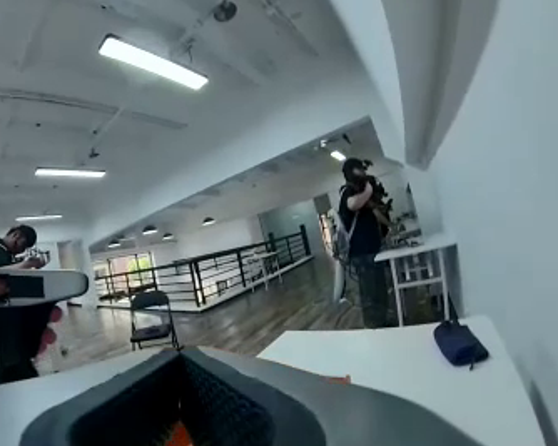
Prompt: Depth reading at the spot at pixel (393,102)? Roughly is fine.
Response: 5 feet

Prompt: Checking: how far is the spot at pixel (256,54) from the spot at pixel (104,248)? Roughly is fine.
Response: 16 feet

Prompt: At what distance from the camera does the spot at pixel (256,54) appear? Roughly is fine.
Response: 9 feet

